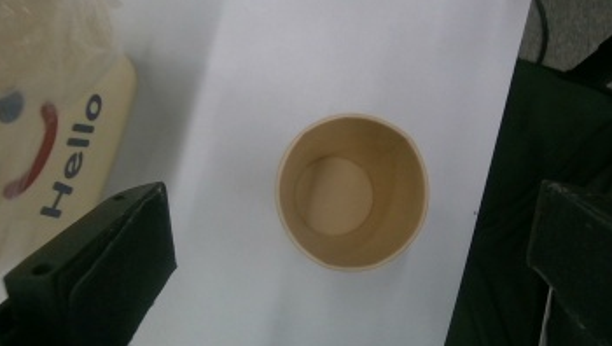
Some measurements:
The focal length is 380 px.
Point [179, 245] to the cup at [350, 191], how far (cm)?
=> 11.7 centimetres
